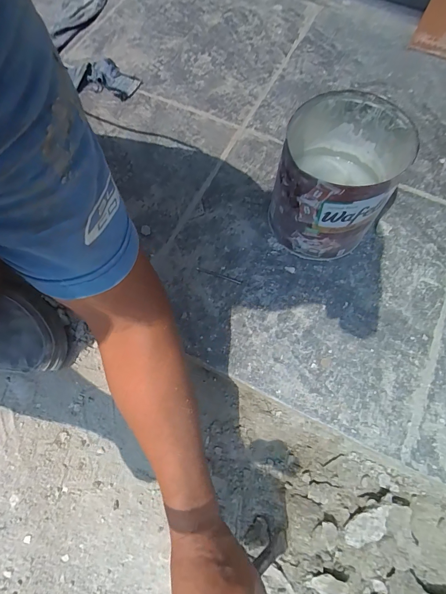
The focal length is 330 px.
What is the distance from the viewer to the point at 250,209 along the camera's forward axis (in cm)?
52.5

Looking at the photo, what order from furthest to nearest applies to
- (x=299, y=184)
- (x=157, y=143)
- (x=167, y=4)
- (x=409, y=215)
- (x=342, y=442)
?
(x=167, y=4), (x=157, y=143), (x=409, y=215), (x=342, y=442), (x=299, y=184)

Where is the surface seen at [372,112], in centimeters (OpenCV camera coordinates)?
(18.8, -23.1, 41.5)

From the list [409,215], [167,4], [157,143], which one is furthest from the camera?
[167,4]

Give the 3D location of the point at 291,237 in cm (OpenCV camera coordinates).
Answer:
(9.6, -8.4, 46.2)

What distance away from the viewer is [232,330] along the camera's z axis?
0.45m

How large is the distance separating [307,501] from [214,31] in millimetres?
883

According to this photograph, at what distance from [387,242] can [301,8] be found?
0.58 meters

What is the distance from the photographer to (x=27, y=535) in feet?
1.46

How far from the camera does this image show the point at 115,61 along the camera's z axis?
0.67m

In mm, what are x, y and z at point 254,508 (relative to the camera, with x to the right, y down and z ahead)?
(43, 286, 447)

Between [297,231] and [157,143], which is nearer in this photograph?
[297,231]

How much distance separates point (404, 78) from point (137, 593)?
0.92m

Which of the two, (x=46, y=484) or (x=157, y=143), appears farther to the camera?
(x=157, y=143)

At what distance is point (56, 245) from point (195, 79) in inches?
23.21

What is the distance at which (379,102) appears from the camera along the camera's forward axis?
0.40m

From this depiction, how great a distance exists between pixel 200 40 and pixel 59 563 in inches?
37.02

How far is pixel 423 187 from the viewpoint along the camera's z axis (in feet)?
1.78

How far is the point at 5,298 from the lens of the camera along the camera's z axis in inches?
18.61

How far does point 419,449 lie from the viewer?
0.40 metres

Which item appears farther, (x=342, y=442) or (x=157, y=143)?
(x=157, y=143)

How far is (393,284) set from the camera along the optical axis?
478mm

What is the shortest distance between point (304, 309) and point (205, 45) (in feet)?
1.97
